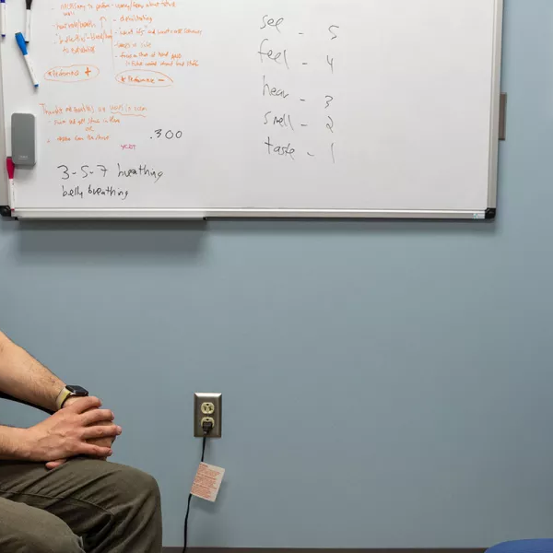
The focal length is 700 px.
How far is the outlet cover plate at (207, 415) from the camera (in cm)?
203.5
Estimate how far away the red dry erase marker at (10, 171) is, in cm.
191.1
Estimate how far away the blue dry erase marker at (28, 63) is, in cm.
187.9
